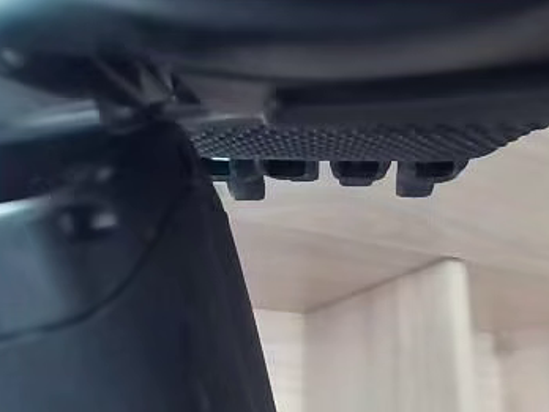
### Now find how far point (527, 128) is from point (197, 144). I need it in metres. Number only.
0.048

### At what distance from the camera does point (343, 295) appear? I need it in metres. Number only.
0.452

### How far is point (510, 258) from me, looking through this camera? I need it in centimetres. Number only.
34.6

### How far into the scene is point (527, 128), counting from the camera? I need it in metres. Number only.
0.067

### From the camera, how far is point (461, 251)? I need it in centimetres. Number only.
34.4

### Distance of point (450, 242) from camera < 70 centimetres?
yes

